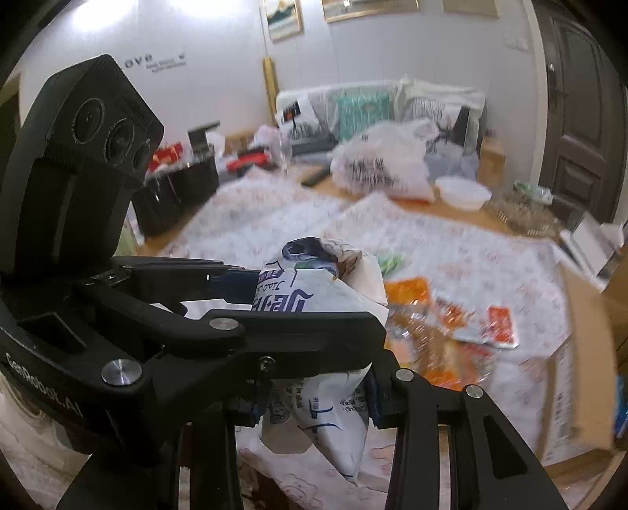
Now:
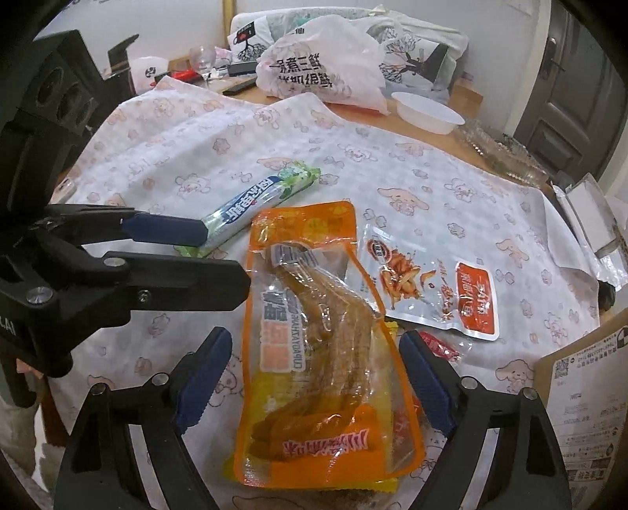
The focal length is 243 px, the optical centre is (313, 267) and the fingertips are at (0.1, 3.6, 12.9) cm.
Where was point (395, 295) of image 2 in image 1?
[452, 327]
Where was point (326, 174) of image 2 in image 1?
[403, 259]
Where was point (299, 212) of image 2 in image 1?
[395, 285]
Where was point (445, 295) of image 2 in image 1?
[481, 325]
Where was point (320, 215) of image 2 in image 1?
[408, 287]
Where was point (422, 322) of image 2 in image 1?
[468, 340]
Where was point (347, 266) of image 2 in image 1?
[427, 313]
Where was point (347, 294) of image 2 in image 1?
[430, 326]
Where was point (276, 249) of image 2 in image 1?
[387, 306]
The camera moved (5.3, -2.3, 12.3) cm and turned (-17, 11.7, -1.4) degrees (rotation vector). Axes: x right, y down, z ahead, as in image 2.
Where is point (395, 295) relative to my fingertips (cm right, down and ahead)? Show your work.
Same point in image 1: (452, 327)
Lens distortion: too large to triangulate
Depth by eye: about 15.0 cm
Right of the camera: about 5.3 cm
Down from the camera: about 1.8 cm
Offset = (right, down, depth) - fingertips = (5.3, 1.8, 15.0) - (0.1, 3.6, 12.9) = (5.2, -1.8, 2.1) cm
Between the fingers? no
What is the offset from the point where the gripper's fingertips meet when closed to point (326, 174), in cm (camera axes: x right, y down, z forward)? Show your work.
Same point in image 1: (403, 259)
Lens distortion: too large to triangulate
Depth by eye: about 22.9 cm
Right of the camera: about 1.4 cm
Down from the camera: about -9.3 cm
Offset = (right, down, depth) - fingertips = (1.4, -9.3, 22.9) - (0.1, 3.6, 12.9) = (1.3, -12.9, 10.0) cm
Between the fingers? no
